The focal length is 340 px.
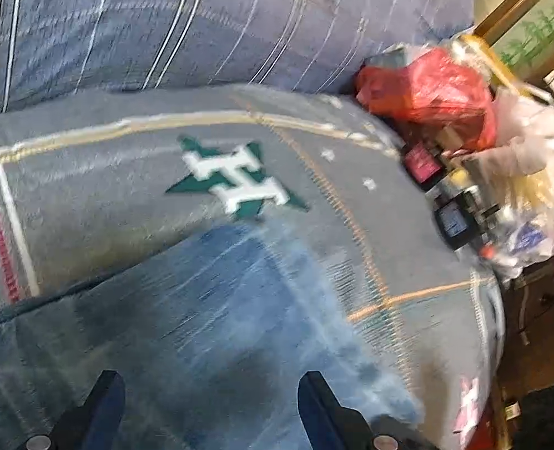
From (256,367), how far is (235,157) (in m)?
0.172

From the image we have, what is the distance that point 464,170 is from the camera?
443 mm

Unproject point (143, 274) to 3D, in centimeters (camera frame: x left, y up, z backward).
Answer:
(6.5, -2.3, -15.6)

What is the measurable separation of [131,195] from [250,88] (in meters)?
0.252

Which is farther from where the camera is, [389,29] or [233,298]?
[389,29]

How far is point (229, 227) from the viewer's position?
0.192 meters

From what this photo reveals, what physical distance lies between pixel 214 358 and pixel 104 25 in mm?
282

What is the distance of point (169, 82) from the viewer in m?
0.336

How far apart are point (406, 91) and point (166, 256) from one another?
44.9cm

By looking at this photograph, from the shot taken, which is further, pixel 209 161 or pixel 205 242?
pixel 209 161

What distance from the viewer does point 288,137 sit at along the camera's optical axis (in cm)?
34.2

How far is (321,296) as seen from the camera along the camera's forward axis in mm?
192

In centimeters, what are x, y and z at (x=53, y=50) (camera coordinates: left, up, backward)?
(17.4, 16.0, -21.5)

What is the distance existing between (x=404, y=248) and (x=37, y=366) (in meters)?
0.324

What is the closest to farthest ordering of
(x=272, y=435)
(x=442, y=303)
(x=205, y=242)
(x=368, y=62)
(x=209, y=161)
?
(x=272, y=435) < (x=205, y=242) < (x=209, y=161) < (x=442, y=303) < (x=368, y=62)

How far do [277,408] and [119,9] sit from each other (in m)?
0.324

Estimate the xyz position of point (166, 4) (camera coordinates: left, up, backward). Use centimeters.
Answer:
(8.9, 21.5, -26.4)

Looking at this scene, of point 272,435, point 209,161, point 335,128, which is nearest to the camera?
point 272,435

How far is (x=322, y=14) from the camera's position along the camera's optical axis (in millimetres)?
424

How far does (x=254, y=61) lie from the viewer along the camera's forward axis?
15.79 inches

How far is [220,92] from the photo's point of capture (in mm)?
354

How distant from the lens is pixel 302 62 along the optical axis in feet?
1.506

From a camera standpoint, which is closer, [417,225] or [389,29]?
[417,225]
